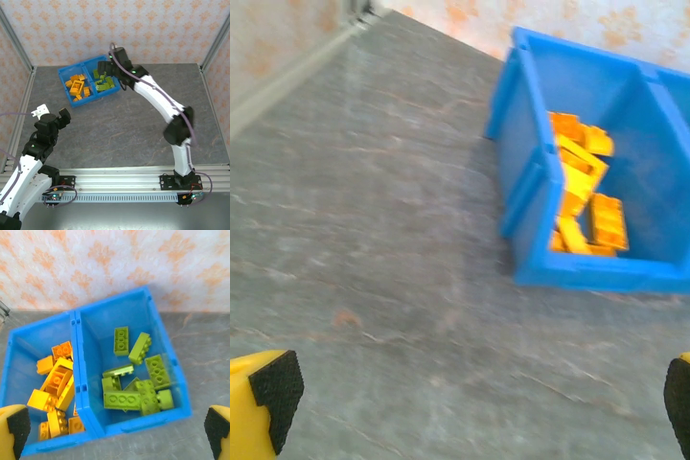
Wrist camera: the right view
**Sideways move to line up with the bin seen at x=609, y=272, please.**
Should be 10 centimetres to the right.

**How far ahead of the fingertips is the bin seen at x=609, y=272, measured along the gripper's pointing direction?**
That'd be 19 centimetres.

